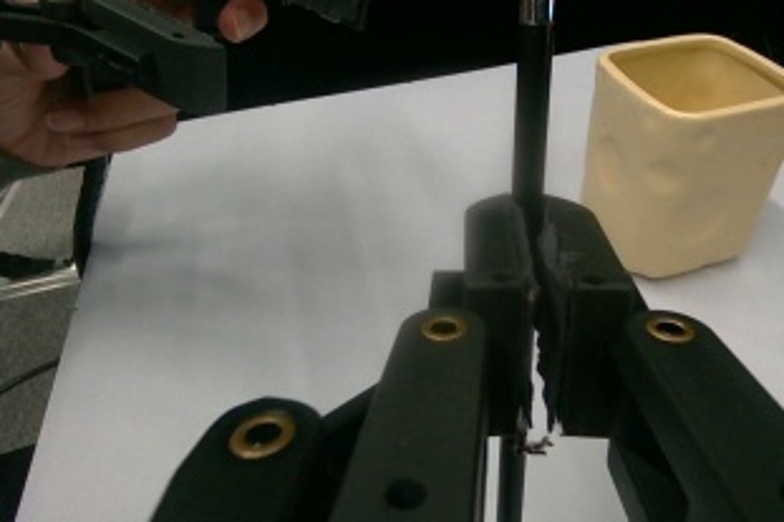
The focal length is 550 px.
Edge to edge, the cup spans 9.4 cm.
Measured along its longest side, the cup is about 13.4 cm.
